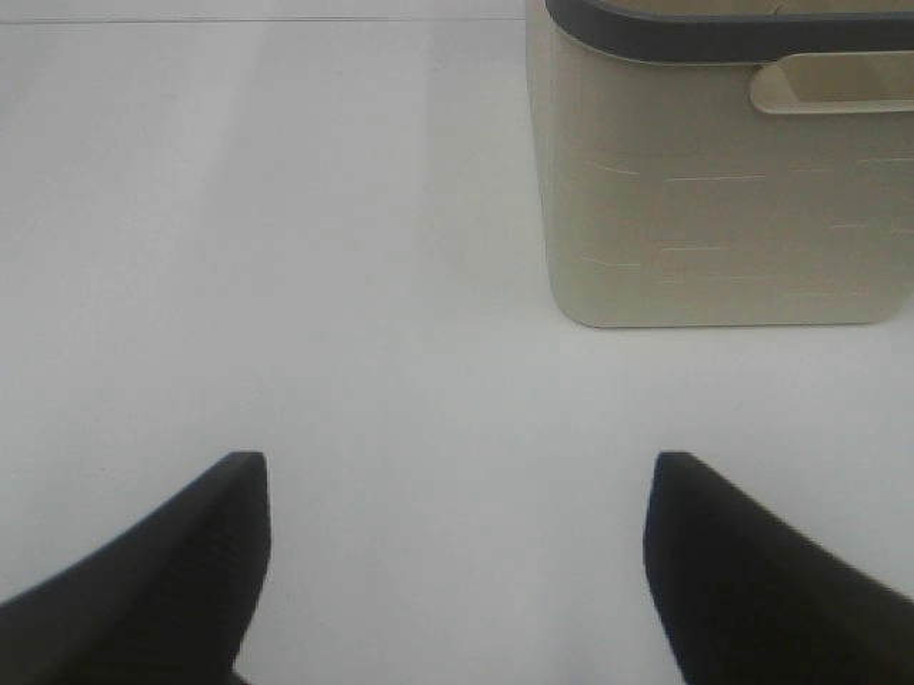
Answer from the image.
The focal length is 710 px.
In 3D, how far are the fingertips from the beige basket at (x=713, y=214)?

27.8 centimeters

